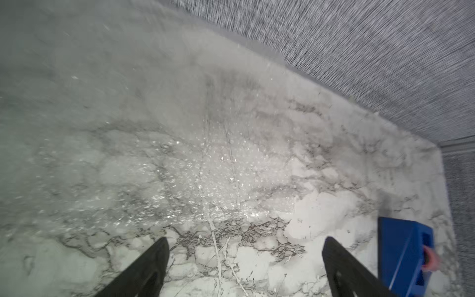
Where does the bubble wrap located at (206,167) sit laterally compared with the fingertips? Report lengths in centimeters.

4.9 cm left

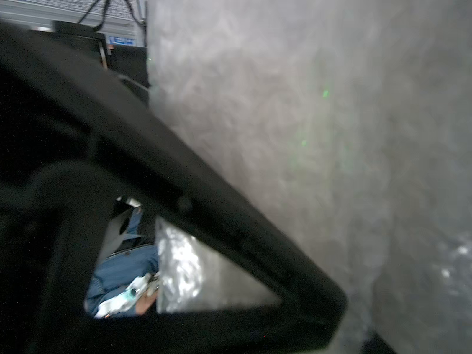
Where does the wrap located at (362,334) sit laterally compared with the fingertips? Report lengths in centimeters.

3.4 cm right

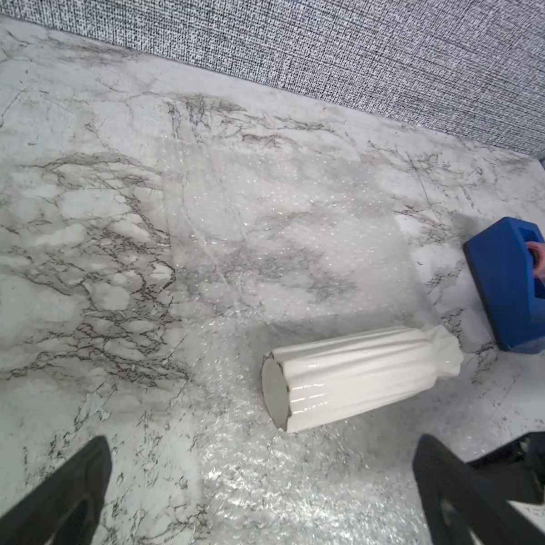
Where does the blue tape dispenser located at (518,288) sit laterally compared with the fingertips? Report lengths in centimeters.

30.9 cm right

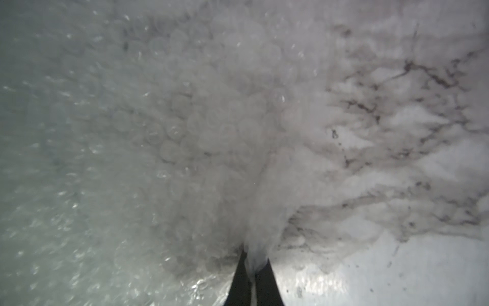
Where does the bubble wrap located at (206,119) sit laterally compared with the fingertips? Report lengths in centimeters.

2.1 cm left

